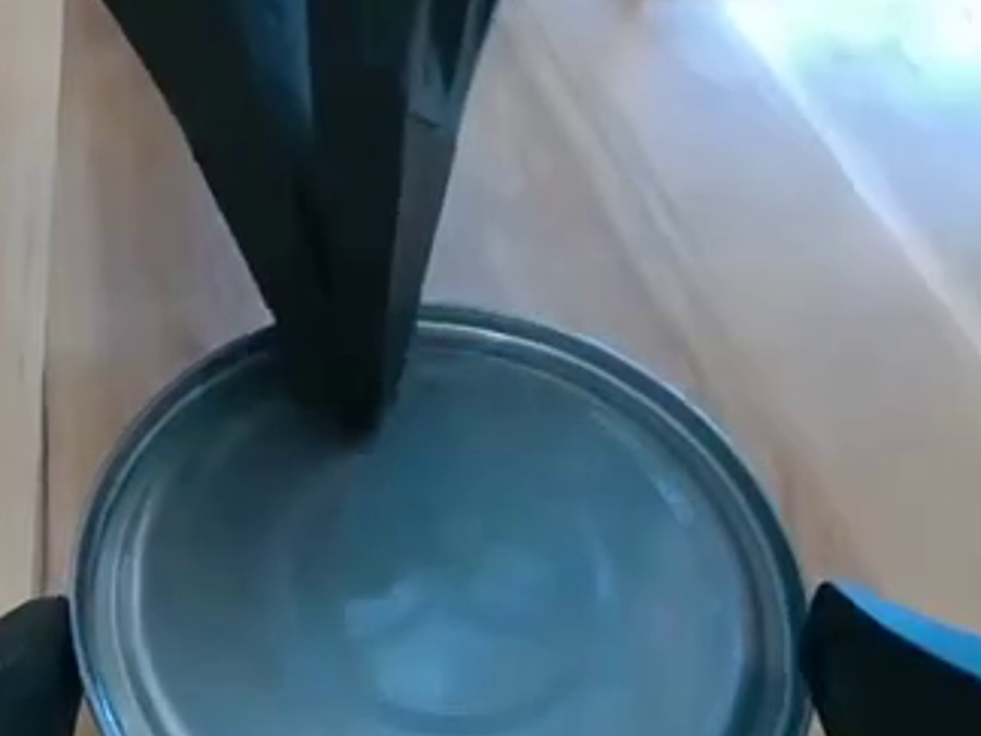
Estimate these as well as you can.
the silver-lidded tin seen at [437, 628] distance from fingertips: 4 millimeters
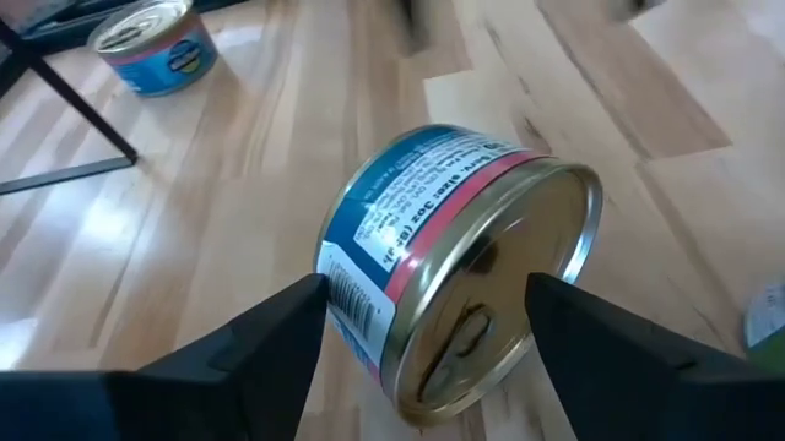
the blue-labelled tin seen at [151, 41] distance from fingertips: 306 millimeters
